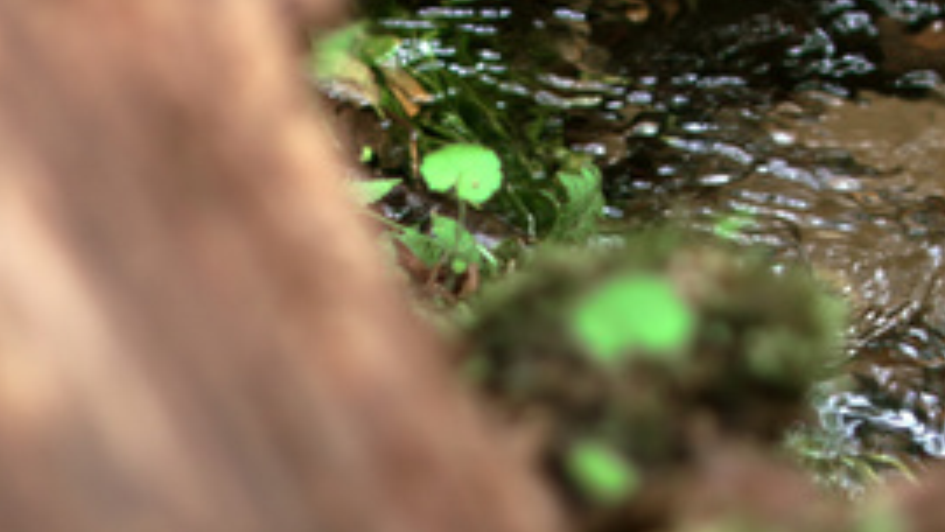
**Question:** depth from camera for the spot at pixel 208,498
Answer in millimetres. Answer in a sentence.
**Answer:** From the viewpoint of this photo, the spot at pixel 208,498 is 438 millimetres away.

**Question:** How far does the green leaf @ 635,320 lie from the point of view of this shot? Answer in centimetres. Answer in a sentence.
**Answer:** In camera coordinates, the green leaf @ 635,320 has a depth of 49 centimetres.

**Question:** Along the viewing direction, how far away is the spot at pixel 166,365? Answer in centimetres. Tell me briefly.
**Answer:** The depth of the spot at pixel 166,365 is 44 centimetres.

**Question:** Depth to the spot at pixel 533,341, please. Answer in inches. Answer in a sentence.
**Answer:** Looking through the camera, the spot at pixel 533,341 is about 20 inches away.

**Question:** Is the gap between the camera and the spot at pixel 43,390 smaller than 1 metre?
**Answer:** yep

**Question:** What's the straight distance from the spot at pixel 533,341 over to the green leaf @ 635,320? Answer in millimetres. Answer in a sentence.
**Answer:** Measured in 3D, the distance from the spot at pixel 533,341 to the green leaf @ 635,320 is 26 millimetres.

